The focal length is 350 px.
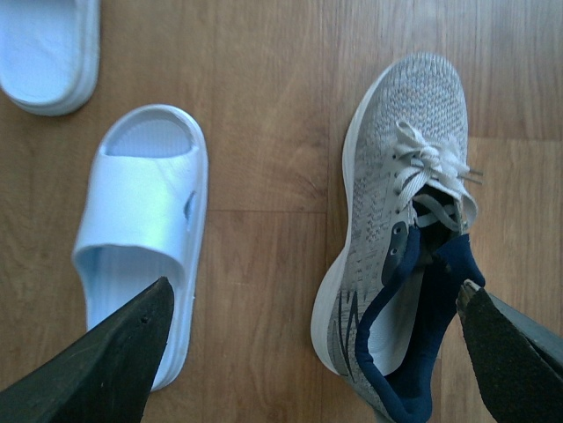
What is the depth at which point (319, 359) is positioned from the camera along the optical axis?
0.32 m

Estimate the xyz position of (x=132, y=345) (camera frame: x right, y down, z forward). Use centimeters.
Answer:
(-3.3, 2.9, 7.7)

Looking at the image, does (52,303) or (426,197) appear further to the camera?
(52,303)

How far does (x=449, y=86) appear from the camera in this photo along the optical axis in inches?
10.22

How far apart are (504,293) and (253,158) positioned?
0.838 ft

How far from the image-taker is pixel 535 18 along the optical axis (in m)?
0.32

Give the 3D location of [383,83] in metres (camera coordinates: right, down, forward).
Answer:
(0.078, -0.101, 0.267)

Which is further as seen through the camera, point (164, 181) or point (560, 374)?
point (164, 181)

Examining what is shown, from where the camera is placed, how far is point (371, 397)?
0.21 metres

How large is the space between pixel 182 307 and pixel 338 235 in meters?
0.15

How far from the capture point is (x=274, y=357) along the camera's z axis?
31.7 cm

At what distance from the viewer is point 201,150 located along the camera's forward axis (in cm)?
30.5

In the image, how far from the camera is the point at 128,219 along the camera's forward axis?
0.857ft

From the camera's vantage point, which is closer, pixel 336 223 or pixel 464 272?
pixel 464 272

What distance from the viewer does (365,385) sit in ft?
0.69

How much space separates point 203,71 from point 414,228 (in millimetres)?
237

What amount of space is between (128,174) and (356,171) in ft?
0.59

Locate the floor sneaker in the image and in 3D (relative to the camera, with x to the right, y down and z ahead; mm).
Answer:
(377, 203), at (67, -9, 241)
